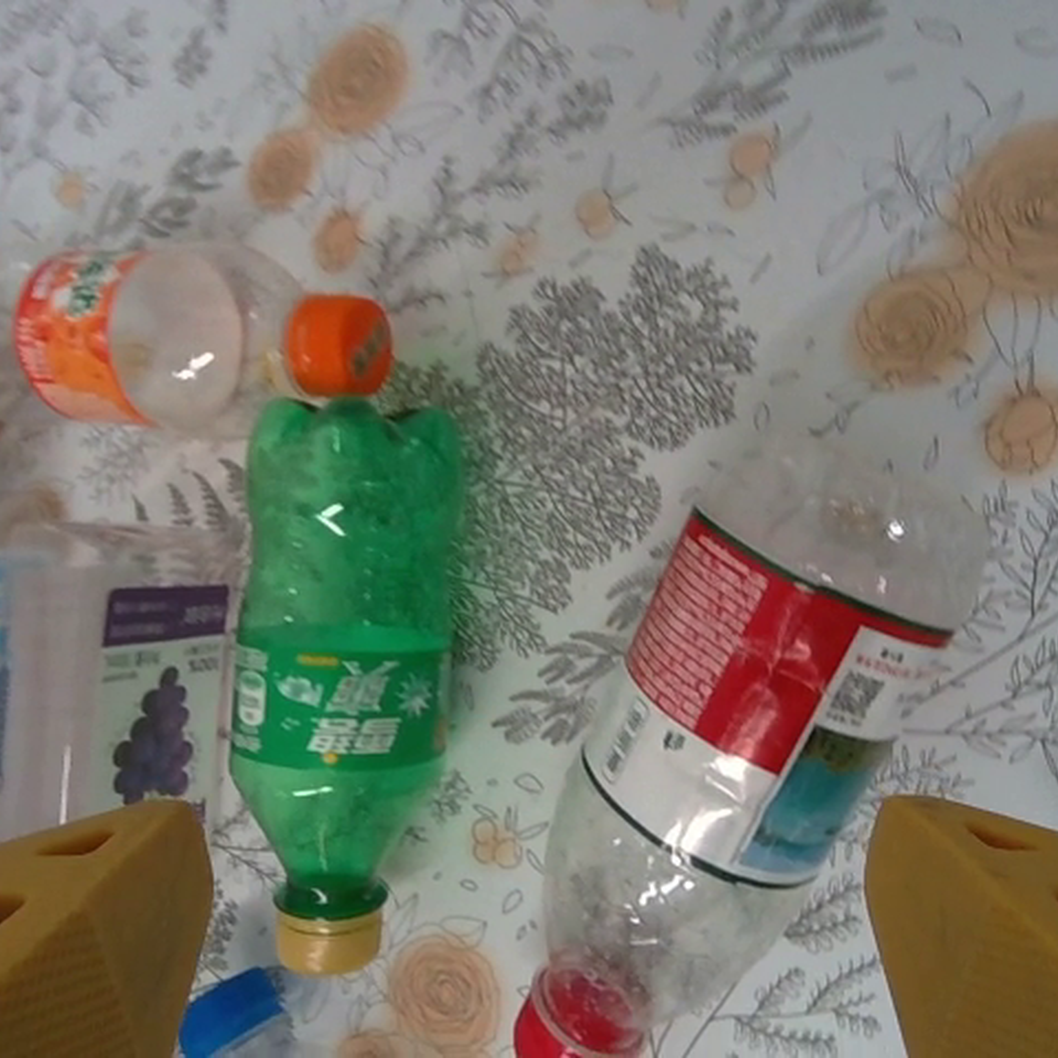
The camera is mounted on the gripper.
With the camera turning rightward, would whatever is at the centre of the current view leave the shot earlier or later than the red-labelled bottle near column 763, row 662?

Earlier.

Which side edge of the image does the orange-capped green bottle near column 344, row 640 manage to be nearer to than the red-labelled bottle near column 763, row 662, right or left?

Left.

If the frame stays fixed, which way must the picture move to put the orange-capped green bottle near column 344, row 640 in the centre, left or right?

Right.

